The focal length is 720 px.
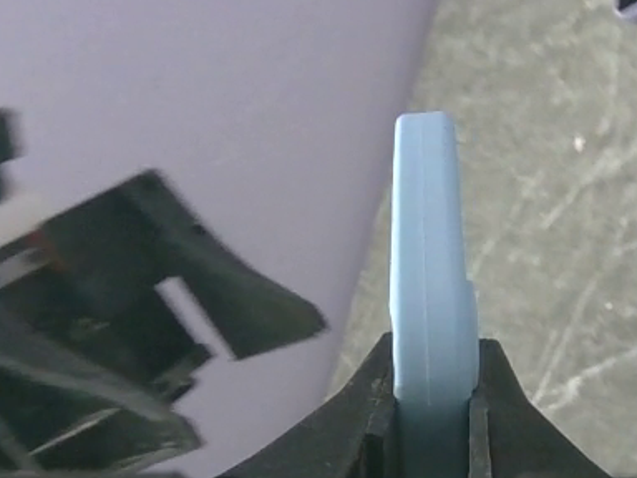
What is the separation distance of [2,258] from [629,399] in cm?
34.0

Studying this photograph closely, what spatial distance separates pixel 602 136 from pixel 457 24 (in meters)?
0.31

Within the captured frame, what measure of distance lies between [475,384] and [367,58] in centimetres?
77.1

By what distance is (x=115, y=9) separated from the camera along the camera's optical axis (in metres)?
0.76

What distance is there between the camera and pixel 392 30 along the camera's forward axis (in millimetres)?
847

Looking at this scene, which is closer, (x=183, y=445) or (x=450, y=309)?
(x=450, y=309)

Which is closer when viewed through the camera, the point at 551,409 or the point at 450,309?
the point at 450,309

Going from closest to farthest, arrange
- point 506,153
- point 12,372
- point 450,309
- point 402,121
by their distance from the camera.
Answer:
point 450,309, point 402,121, point 12,372, point 506,153

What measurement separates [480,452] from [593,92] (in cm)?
49.2

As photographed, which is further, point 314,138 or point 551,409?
point 314,138

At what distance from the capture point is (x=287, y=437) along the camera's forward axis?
0.308ft

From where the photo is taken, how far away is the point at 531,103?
59.1cm

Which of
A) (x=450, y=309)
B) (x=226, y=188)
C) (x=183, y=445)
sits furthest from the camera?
(x=226, y=188)

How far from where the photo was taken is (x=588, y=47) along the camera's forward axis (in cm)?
53.7

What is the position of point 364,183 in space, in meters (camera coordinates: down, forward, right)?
(-0.065, 0.856, 0.057)

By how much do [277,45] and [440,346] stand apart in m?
0.74

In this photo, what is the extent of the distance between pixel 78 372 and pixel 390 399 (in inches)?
8.00

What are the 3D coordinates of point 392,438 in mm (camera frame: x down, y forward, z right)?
(28, 100, 10)

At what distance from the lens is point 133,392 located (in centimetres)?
27.6

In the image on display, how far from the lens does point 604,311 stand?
450 mm

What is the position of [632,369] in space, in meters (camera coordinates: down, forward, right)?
(0.080, 0.414, 0.193)

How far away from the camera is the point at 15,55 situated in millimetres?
742

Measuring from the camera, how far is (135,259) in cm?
35.3
